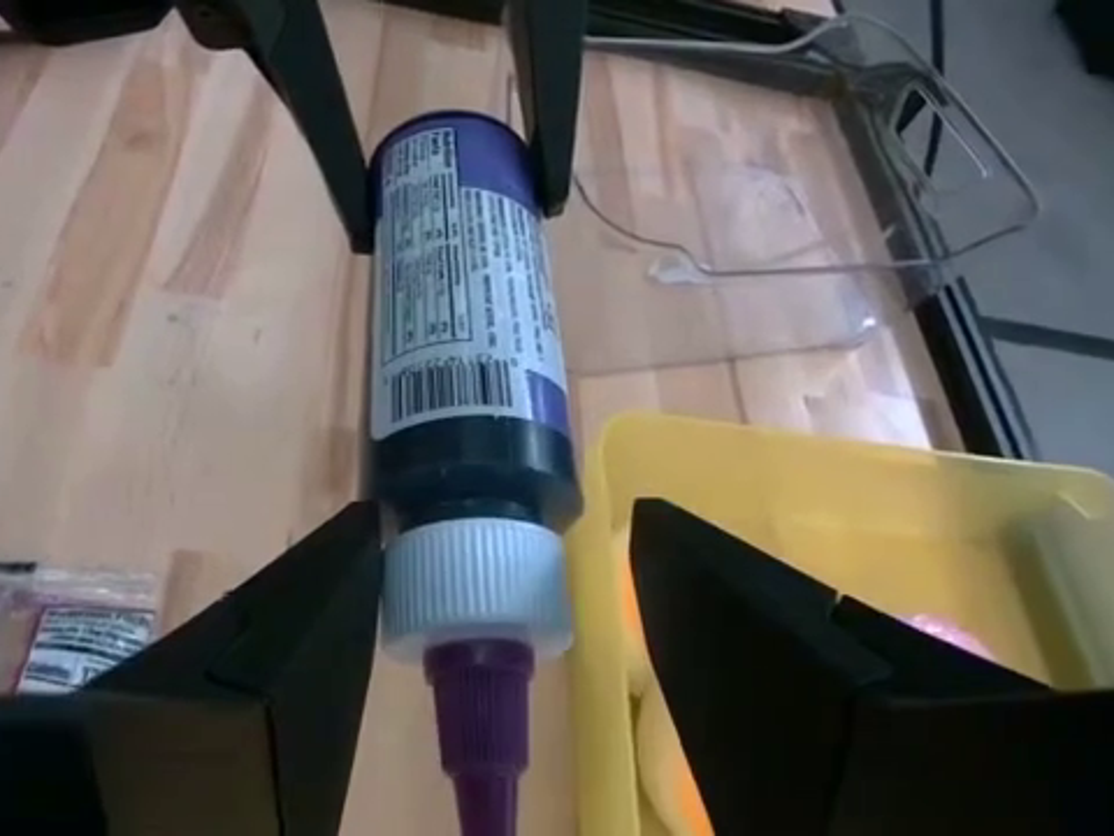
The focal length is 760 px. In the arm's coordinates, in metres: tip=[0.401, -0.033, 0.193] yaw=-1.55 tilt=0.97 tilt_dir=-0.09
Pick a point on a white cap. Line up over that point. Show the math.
White cap: at (474, 579)
Spot straight below the gripper: (526, 541)
Offset right in the picture: about -0.010 m
Offset up in the picture: about -0.010 m
Picture right, in the arm's axes = (cos(yaw), sin(yaw)) = (cos(-1.55), sin(-1.55)) = (0.021, -1.000)
Picture up, in the arm's axes = (-sin(yaw), cos(yaw)) = (1.000, 0.021)
Move = offset right * picture right + offset up * picture up = -0.010 * (0.021, -1.000) + (-0.010) * (1.000, 0.021) = (-0.010, 0.010) m
New position = tip + move = (0.401, -0.033) + (-0.010, 0.010) = (0.391, -0.023) m
Length of the move = sqrt((-0.010)^2 + 0.010^2) = 0.014 m
Lined up before the move (within 0.02 m)? 0.014 < 0.02, so yes
